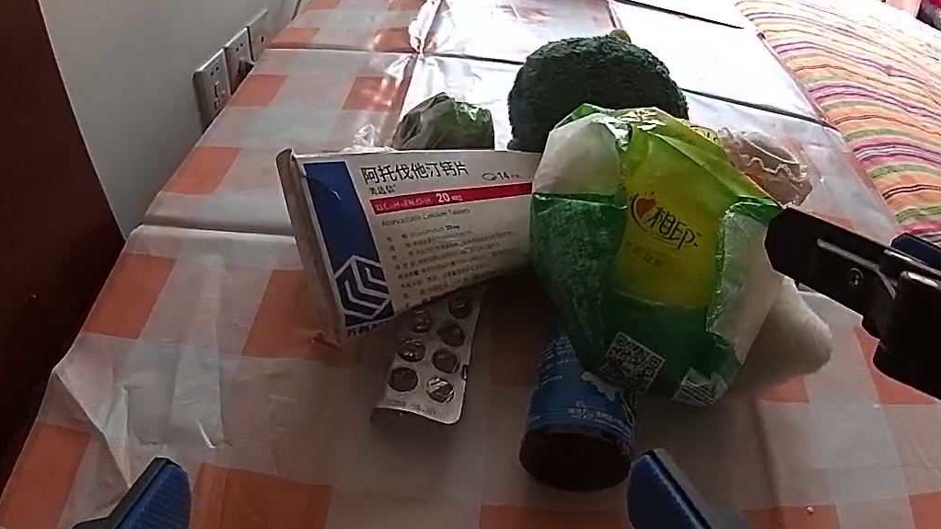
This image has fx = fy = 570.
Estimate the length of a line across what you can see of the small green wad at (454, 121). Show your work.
Actual span: about 5.2 cm
Edge pixels: (398, 123), (492, 121)
Span in pixels = sqrt((492 - 398)^2 + (123 - 121)^2) = 94 px
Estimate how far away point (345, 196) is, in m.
0.22
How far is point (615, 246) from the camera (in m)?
0.19
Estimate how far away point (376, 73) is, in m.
0.44
